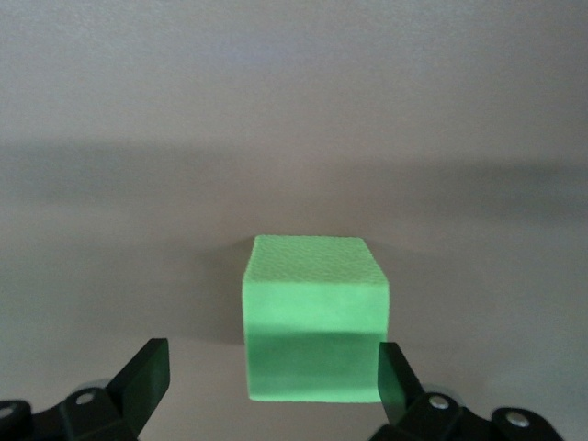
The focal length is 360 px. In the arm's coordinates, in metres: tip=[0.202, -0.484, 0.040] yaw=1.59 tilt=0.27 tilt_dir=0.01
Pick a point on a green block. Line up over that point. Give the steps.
Green block: at (317, 299)
Where the gripper would land: (274, 359)
Error right in the image ≈ 0.019 m
Error up in the image ≈ 0.040 m
Image right, in the arm's axes = (cos(yaw), sin(yaw)) = (cos(1.59), sin(1.59)) = (-0.019, 1.000)
Image up, in the arm's axes = (-sin(yaw), cos(yaw)) = (-1.000, -0.019)
Move = error right * image right + error up * image up = 0.019 * (-0.019, 1.000) + 0.040 * (-1.000, -0.019) = (-0.040, 0.018) m
Goal = tip + move = (0.202, -0.484) + (-0.040, 0.018) = (0.162, -0.466) m
Length of the move = sqrt((-0.040)^2 + 0.018^2) = 0.044 m
Lined up before moving (within 0.02 m)? 0.044 >= 0.02, so no
